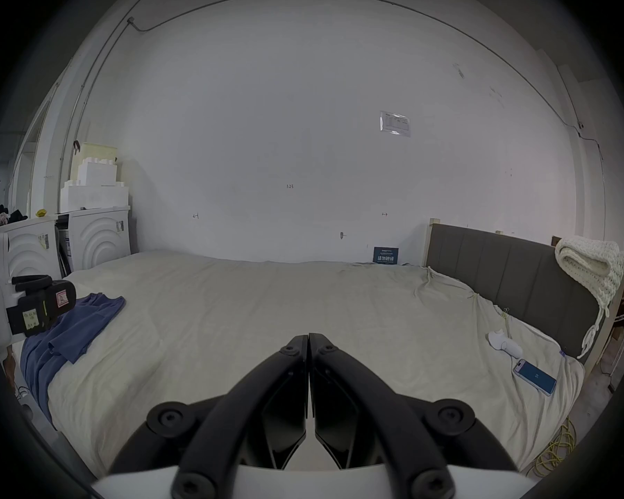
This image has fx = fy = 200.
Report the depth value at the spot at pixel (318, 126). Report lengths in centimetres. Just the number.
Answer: 107.7
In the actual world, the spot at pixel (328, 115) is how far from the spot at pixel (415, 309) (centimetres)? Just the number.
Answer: 117.7
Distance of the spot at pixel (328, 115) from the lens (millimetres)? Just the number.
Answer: 1060
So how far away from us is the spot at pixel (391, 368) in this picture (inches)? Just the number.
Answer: 14.2
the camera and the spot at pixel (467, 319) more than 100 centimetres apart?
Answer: no
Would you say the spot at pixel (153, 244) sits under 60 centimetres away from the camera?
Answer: no
